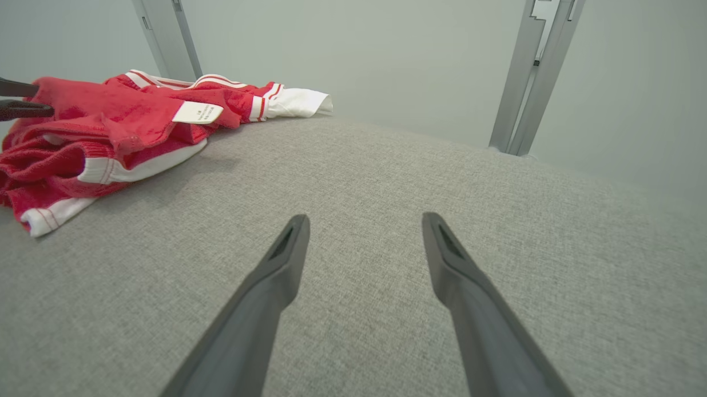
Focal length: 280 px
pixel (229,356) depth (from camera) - 0.059 m
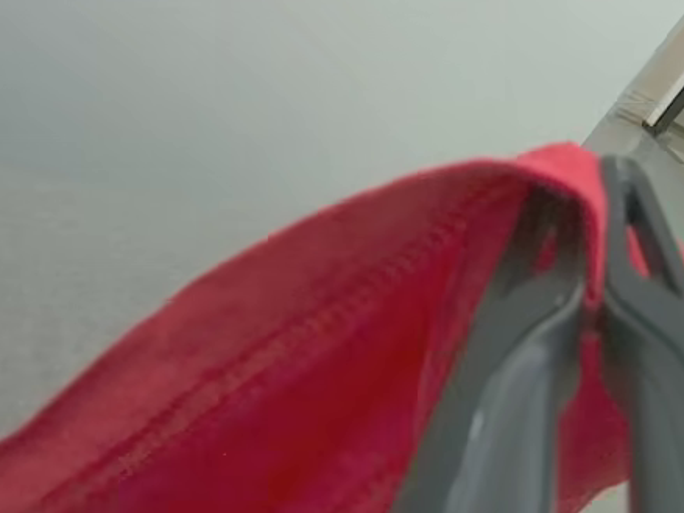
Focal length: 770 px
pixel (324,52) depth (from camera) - 0.981 m
